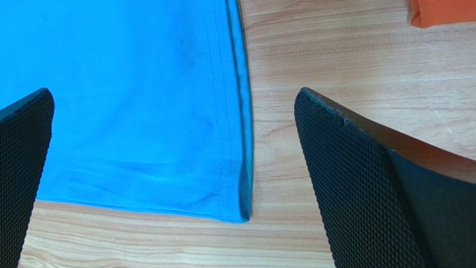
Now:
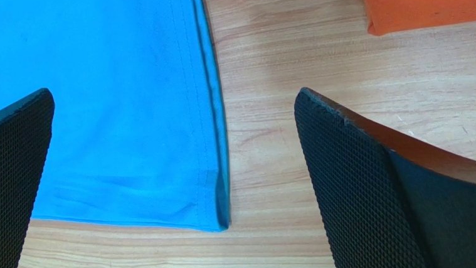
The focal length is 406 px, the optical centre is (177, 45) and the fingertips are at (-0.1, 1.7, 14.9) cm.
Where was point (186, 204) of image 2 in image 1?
[207, 194]
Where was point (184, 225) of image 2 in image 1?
[203, 214]
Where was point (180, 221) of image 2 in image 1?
[200, 211]
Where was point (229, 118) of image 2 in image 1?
[256, 108]
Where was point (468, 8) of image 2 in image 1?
out of view
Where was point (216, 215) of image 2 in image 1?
[239, 206]
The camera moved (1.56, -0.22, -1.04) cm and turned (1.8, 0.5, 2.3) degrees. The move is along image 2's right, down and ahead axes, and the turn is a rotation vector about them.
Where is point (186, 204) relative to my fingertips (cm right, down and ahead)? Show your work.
Same point in image 1: (207, 194)
Lens distortion: small
Corrected for the turn = (207, 194) rotated by (-1.8, -0.5, -2.3) degrees = (210, 207)
Parallax in x = 210 - 186 = 24 px
Pixels from centre = 210 - 177 = 33 px
Depth = (focal length × move right - pixels from centre × move ahead) / parallax = (406 × 1.56 - 33 × (-1.04)) / 24 = (633.36 - (-34.32)) / 24 = 667.68 / 24 = 27.8 cm
Right of the camera = (x - centre x) × depth / focal length = (186 - 177) × 27.8 / 406 = 0.6 cm
Down from the camera = (y - centre y) × depth / focal length = (204 - 45) × 27.8 / 406 = 10.9 cm
Offset = (right, down, depth) - fingertips = (0.6, 10.9, 27.8) - (-0.1, 1.7, 14.9) = (0.7, 9.2, 12.9) cm
If I closed now, would that point be between the fingertips? no
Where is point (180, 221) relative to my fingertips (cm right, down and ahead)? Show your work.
Same point in image 1: (200, 211)
Lens distortion: small
Corrected for the turn = (200, 211) rotated by (-1.8, -0.5, -2.3) degrees = (204, 225)
Parallax in x = 204 - 180 = 24 px
Pixels from centre = 204 - 177 = 27 px
Depth = (focal length × move right - pixels from centre × move ahead) / parallax = (406 × 1.56 - 27 × (-1.04)) / 24 = (633.36 - (-28.08)) / 24 = 661.44 / 24 = 27.6 cm
Right of the camera = (x - centre x) × depth / focal length = (180 - 177) × 27.6 / 406 = 0.2 cm
Down from the camera = (y - centre y) × depth / focal length = (221 - 45) × 27.6 / 406 = 12.0 cm
Offset = (right, down, depth) - fingertips = (0.2, 12.0, 27.6) - (-0.1, 1.7, 14.9) = (0.3, 10.3, 12.7) cm
If I closed now, would that point be between the fingertips? no
